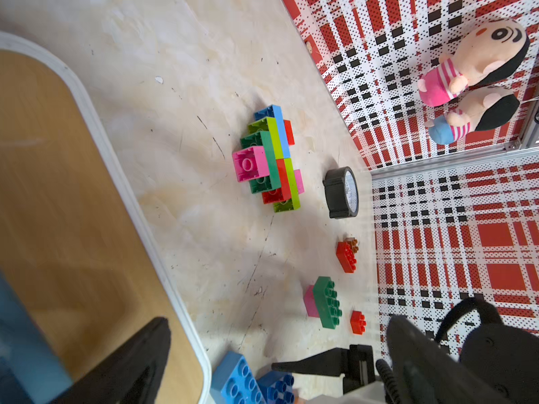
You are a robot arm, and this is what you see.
What's the distance from the claw tips to the pink block at pixel (250,159)? Reply in plain English.
Answer:
Something like 0.181 meters.
How far does the hand have to reach forward to get level with the green block at pixel (324,291)? Reply in plain English.
Answer:
About 0.174 meters, forward only.
What advance is still needed to bring the fingertips level with the red block at pixel (344,250)? Reply in plain English.
Answer:
About 0.320 meters along the axis.
Relative to the hand, does the red block at pixel (344,250) fall on the left or right? Reply in plain English.
Answer:
Right, that's it.
